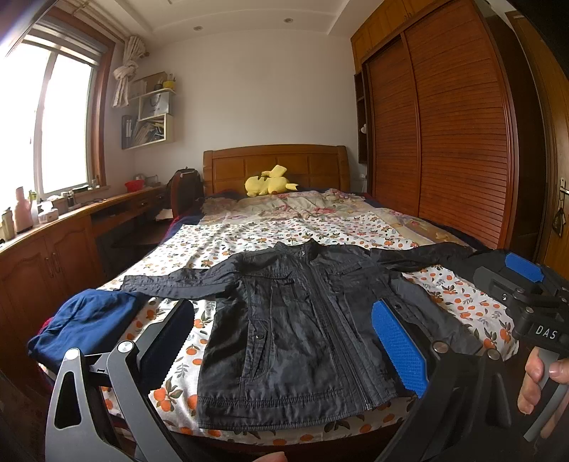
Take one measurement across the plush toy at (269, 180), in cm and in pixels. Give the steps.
True size ~ 38.0 cm
Opposite edges: (244, 185), (285, 177)
Size in the image = sqrt((285 - 244)**2 + (185 - 177)**2) = 42 px
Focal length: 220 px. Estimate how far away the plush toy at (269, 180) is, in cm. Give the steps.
Distance from the camera = focal length * true size / size in the image = 220 * 38.0 / 42 = 199.0 cm
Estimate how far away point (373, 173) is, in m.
1.812
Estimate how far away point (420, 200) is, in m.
1.180
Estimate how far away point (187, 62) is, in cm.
166.1
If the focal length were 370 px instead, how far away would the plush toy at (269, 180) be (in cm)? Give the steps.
Distance from the camera = focal length * true size / size in the image = 370 * 38.0 / 42 = 334.8 cm
